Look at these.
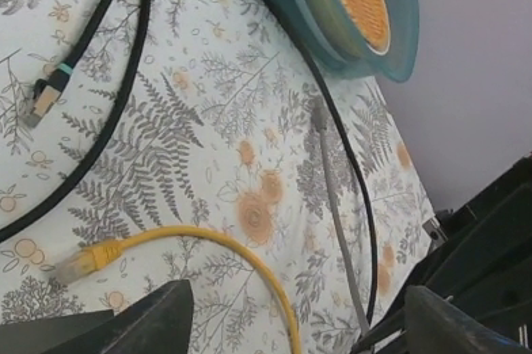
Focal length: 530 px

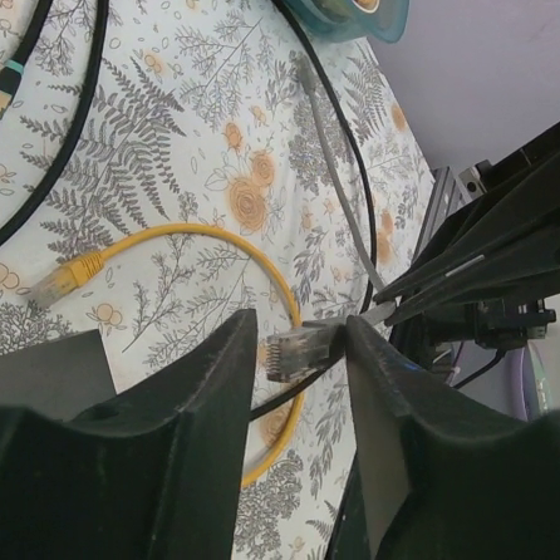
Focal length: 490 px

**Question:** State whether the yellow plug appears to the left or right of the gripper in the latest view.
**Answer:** Left

